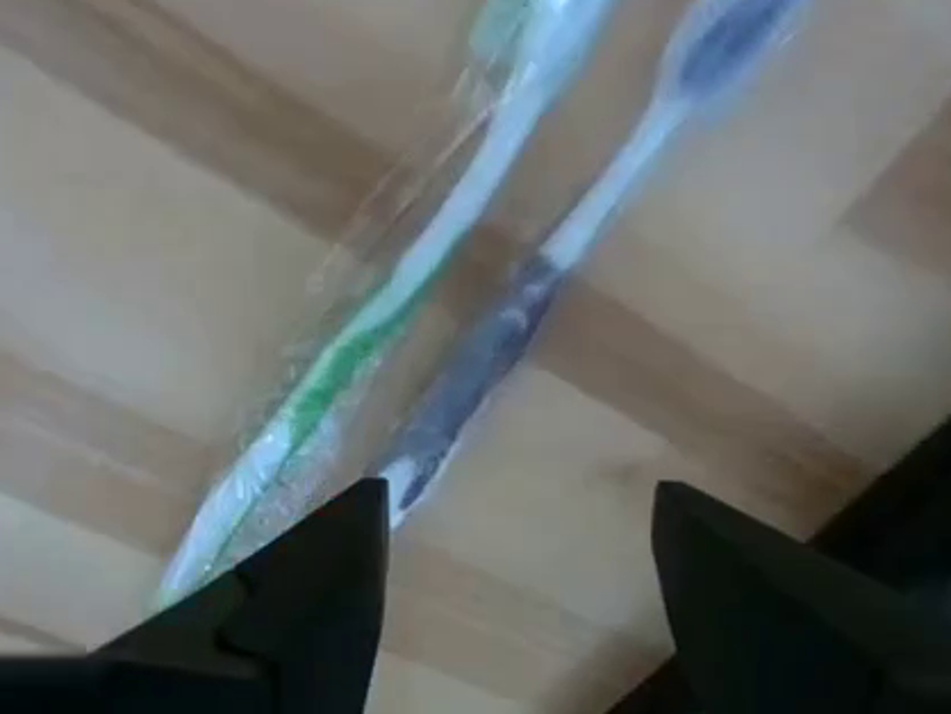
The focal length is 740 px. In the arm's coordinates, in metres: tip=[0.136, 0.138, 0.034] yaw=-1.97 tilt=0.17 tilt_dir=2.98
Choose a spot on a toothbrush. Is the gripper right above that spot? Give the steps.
Toothbrush: pixel (740, 17)
Spot straight below the gripper: (494, 362)
Error right in the picture ≈ 0.038 m
Error up in the picture ≈ 0.062 m
Picture right, in the arm's axes = (cos(yaw), sin(yaw)) = (cos(-1.97), sin(-1.97)) = (-0.389, -0.921)
Picture up, in the arm's axes = (-sin(yaw), cos(yaw)) = (0.921, -0.389)
Move = error right × picture right + error up × picture up = 0.038 × (-0.389, -0.921) + 0.062 × (0.921, -0.389) = (0.042, -0.059) m
Target = tip + move = (0.136, 0.138) + (0.042, -0.059) = (0.178, 0.079) m
Distance to move = √(0.042² + (-0.059)²) = 0.072 m
Lined up (within 0.02 m)? 0.072 ≥ 0.02, so no
